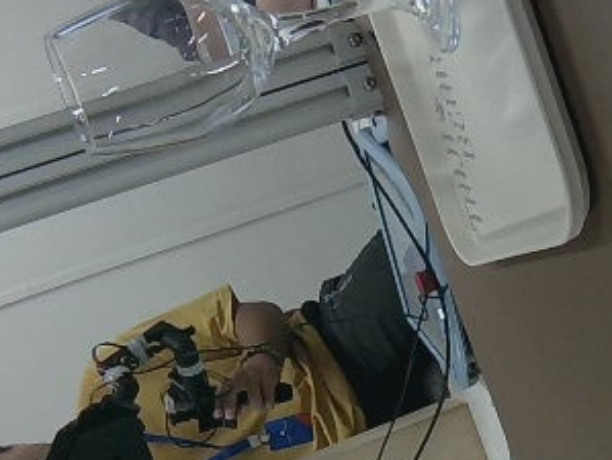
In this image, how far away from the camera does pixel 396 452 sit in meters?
1.275

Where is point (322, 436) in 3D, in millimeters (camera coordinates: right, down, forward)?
(27, 361, 1646)

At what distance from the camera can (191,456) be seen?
63.42 inches

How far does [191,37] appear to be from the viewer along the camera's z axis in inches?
18.89

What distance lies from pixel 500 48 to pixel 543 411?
0.807ft

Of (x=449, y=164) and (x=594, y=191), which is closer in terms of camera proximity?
(x=594, y=191)

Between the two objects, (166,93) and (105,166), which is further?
(105,166)

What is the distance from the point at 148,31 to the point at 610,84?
0.750 feet

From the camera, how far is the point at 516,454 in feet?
2.229

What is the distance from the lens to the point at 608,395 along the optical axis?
461mm

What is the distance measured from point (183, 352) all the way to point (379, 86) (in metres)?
0.763

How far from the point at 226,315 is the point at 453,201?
122.9 centimetres

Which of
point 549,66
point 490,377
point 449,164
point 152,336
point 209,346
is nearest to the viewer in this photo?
point 549,66

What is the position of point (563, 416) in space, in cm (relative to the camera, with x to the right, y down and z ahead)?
(15.1, 10.9, 54.2)

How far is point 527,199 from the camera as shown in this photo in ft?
1.574

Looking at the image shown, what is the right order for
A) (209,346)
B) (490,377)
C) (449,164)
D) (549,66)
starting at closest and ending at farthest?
(549,66) → (449,164) → (490,377) → (209,346)

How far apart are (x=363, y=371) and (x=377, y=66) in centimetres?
101.3

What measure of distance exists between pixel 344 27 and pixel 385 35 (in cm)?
9.2

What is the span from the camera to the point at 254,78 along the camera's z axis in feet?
1.619

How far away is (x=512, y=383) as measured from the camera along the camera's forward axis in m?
0.629

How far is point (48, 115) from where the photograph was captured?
0.682 metres

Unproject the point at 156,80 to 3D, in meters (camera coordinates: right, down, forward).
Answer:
(-0.071, -0.071, 0.483)

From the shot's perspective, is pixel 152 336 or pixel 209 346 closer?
pixel 152 336
